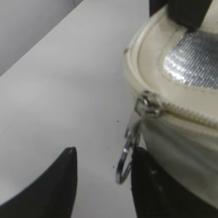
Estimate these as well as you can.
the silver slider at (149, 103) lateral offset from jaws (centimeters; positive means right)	1.7
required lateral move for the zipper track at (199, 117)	right
